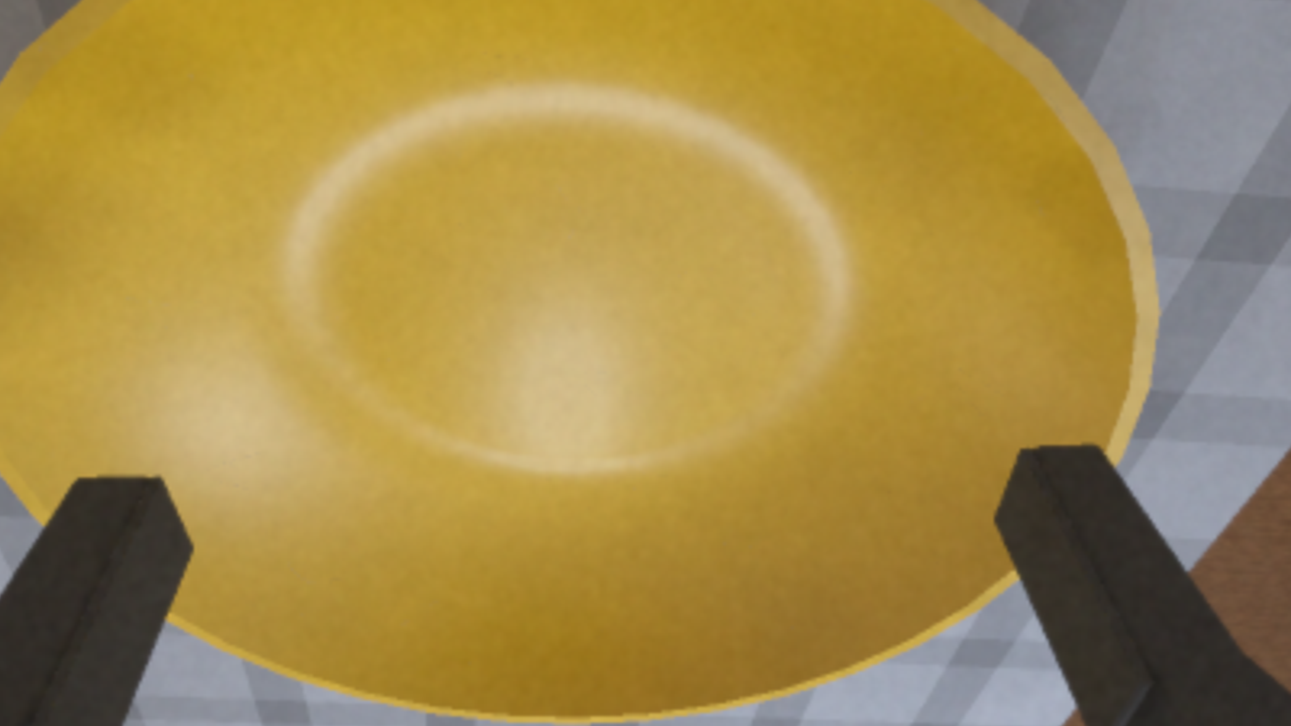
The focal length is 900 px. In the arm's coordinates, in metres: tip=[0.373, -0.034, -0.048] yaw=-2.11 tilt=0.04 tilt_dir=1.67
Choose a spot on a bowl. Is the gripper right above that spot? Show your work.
Bowl: at (547, 285)
Where the gripper would land: (604, 260)
Offset right in the image ~ -0.011 m
Offset up in the image ~ -0.005 m
Image right, in the arm's axes = (cos(yaw), sin(yaw)) = (cos(-2.11), sin(-2.11)) = (-0.513, -0.858)
Image up, in the arm's axes = (-sin(yaw), cos(yaw)) = (0.858, -0.513)
Move = offset right * image right + offset up * image up = -0.011 * (-0.513, -0.858) + (-0.005) * (0.858, -0.513) = (0.001, 0.012) m
Target = tip + move = (0.373, -0.034) + (0.001, 0.012) = (0.374, -0.022) m
Length of the move = sqrt(0.001**2 + 0.012**2) = 0.012 m
Lined up (within 0.02 m)? 0.012 < 0.02, so yes
